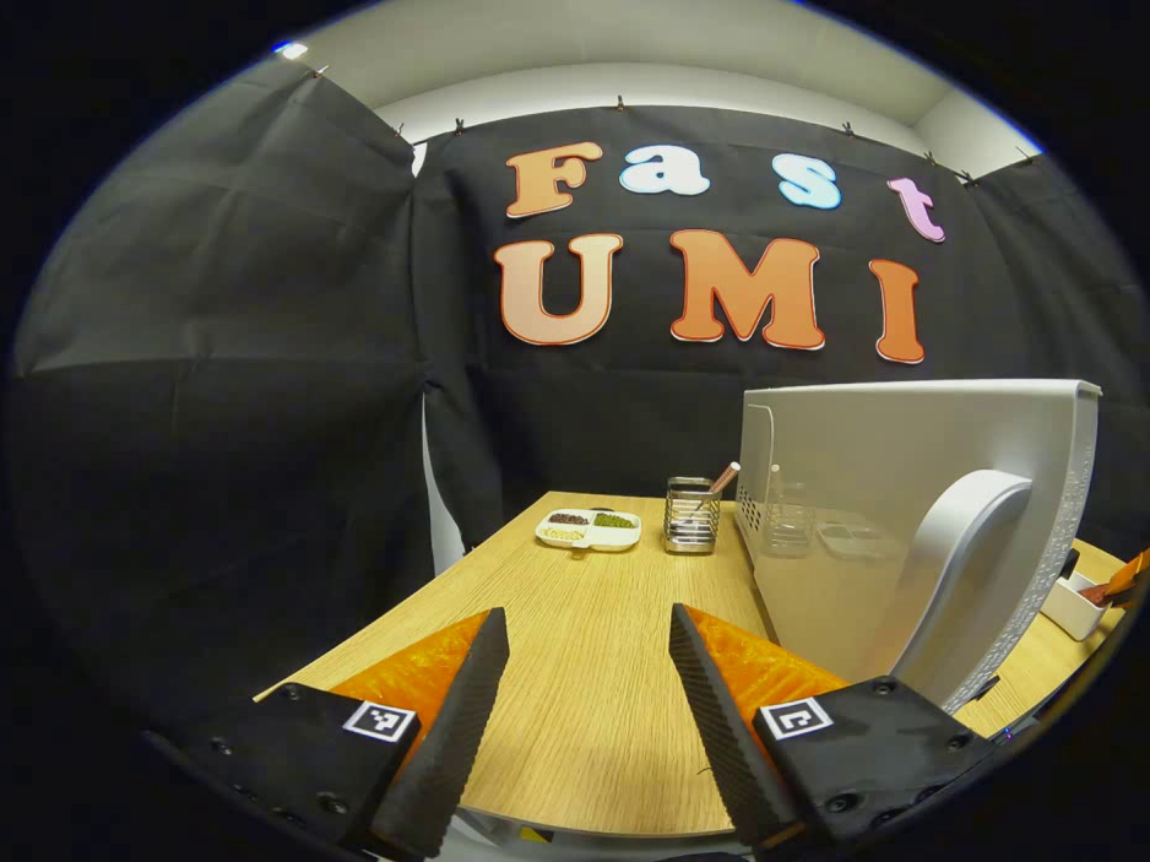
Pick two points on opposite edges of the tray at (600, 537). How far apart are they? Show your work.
Actual span ≈ 16.6 cm
Edges: (536, 525), (640, 533)
Apparent span = √((640 - 536)² + (533 - 525)²) = 104 px
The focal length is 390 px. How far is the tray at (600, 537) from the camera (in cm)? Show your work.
Distance from the camera = focal length × actual span / apparent span = 390 × 16.6 / 104 = 62.3 cm
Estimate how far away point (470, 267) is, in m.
0.916
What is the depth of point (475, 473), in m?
1.049
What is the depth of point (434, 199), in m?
0.869
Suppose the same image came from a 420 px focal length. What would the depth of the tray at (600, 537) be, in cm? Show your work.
Distance from the camera = focal length × actual span / apparent span = 420 × 16.6 / 104 = 67.0 cm
